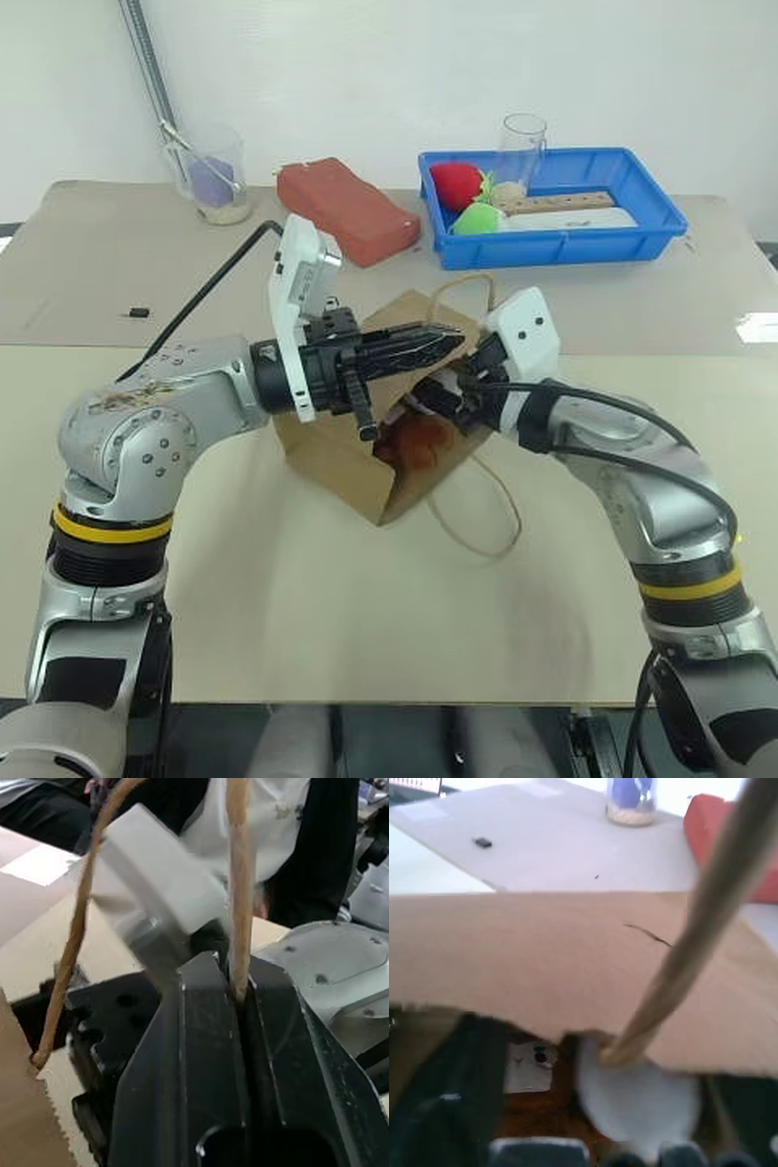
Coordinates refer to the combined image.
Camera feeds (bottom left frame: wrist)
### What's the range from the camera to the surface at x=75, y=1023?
Approx. 0.17 m.

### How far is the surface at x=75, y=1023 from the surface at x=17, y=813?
Approx. 1.33 m.

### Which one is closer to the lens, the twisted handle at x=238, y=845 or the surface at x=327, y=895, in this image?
The twisted handle at x=238, y=845.

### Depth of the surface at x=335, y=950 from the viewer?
Approx. 0.21 m.

